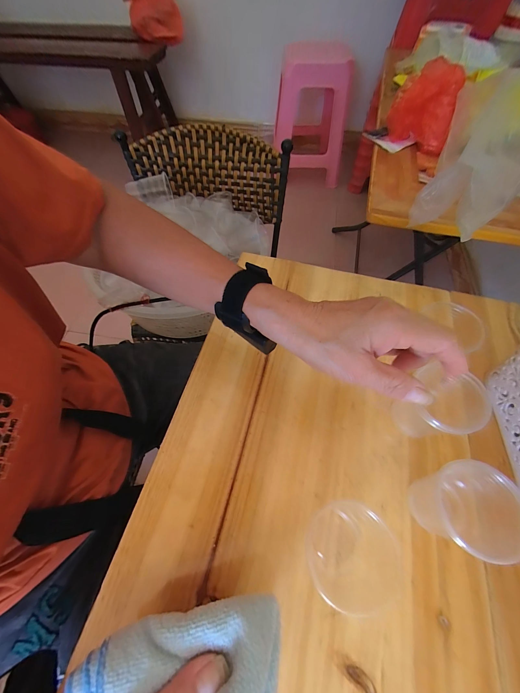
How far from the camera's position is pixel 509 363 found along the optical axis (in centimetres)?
27.8

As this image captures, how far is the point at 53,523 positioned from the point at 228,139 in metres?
0.702

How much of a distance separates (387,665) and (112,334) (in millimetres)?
655

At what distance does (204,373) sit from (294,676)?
0.879 ft

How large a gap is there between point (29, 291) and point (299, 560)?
336 millimetres

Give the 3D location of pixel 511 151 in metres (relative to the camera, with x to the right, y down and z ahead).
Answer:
(0.372, -0.289, 0.382)

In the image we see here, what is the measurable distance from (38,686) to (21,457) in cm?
16.5

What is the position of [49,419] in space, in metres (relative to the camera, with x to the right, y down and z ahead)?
(-0.191, 0.067, 0.235)

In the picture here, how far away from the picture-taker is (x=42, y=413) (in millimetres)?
222

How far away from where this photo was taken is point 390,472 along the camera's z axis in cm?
26.7

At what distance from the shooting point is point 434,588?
0.220m

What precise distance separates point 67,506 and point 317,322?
1.023ft

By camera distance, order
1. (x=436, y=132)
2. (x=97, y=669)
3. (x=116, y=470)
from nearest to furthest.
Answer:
(x=97, y=669), (x=116, y=470), (x=436, y=132)

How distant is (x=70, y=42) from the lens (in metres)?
1.077

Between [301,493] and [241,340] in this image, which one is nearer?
[301,493]

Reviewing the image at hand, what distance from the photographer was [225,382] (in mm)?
318

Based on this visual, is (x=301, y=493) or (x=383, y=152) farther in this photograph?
(x=383, y=152)

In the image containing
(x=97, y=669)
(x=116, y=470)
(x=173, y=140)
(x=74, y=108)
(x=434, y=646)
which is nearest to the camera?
(x=97, y=669)

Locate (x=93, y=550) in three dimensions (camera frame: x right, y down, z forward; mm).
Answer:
(-194, 239, 302)

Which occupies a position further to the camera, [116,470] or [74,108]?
[74,108]

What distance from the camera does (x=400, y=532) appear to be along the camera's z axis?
241mm

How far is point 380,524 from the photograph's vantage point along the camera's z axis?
24.4 cm

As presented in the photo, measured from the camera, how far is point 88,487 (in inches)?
11.33
